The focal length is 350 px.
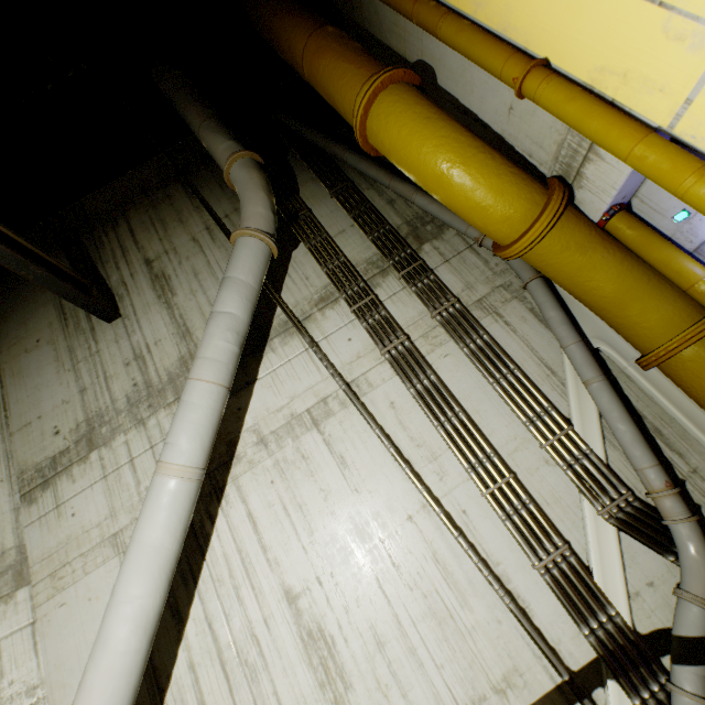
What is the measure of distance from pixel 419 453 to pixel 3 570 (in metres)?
5.76

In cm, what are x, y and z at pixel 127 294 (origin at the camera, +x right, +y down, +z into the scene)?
(-406, -104, 636)

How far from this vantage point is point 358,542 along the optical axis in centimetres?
424

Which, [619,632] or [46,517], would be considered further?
[46,517]

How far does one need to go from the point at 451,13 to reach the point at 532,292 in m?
3.25

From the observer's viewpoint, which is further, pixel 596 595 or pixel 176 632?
pixel 176 632

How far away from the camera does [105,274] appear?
664 cm

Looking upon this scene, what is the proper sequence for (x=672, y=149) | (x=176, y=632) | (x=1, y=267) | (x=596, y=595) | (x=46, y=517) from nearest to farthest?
(x=672, y=149) < (x=596, y=595) < (x=176, y=632) < (x=46, y=517) < (x=1, y=267)

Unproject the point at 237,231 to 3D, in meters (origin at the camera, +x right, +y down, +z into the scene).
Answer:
(-1.50, -1.57, 4.59)

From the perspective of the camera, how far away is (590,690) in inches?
135

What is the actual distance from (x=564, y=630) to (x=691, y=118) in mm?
4747

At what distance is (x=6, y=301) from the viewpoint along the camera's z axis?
22.4ft

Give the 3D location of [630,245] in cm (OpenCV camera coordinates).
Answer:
(296, -114, 376)

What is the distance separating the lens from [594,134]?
2.98 metres

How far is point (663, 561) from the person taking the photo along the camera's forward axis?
3682mm

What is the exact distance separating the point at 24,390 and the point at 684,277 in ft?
30.4

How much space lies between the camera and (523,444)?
432cm

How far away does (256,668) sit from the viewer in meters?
3.95

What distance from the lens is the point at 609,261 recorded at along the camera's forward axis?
386 cm

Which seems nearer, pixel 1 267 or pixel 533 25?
pixel 533 25

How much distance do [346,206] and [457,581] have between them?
561cm

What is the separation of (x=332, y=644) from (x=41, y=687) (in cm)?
360

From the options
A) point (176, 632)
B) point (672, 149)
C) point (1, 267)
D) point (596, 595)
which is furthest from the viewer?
point (1, 267)
